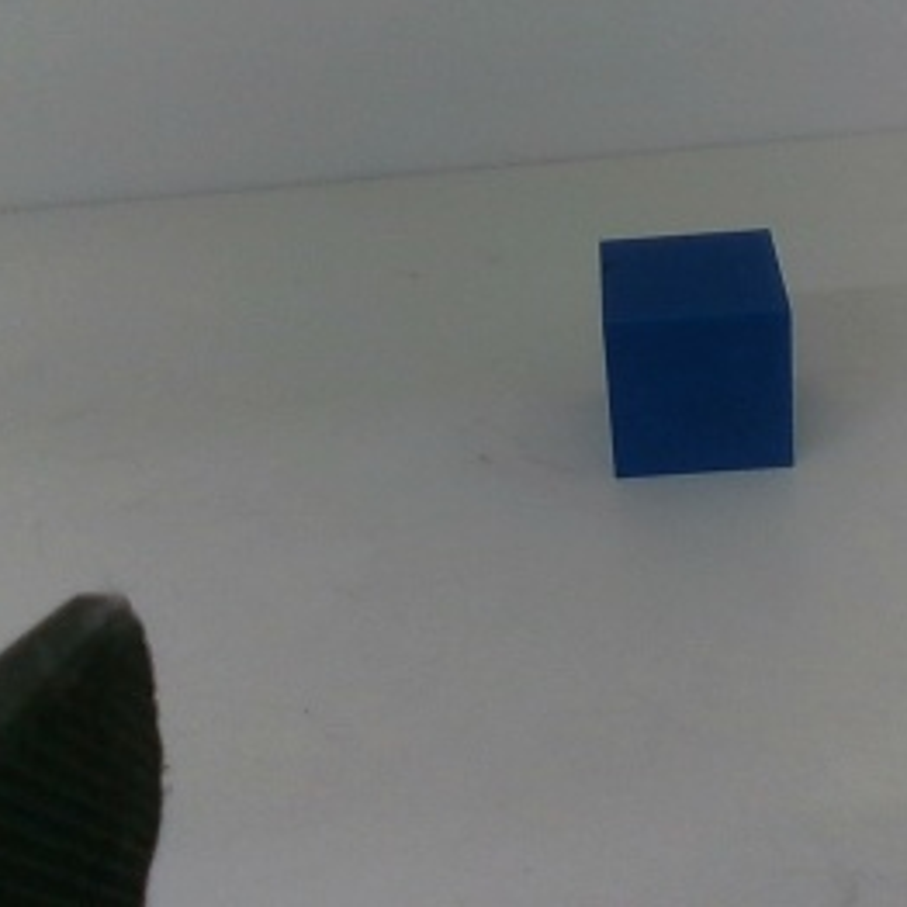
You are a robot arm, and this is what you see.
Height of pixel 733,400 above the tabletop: 2.4cm.
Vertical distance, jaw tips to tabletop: 16.9cm.
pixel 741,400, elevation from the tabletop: 2.3cm.
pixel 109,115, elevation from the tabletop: 3.6cm.
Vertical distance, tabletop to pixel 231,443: 0.0cm.
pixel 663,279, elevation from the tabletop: 5.0cm.
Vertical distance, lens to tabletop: 25.0cm.
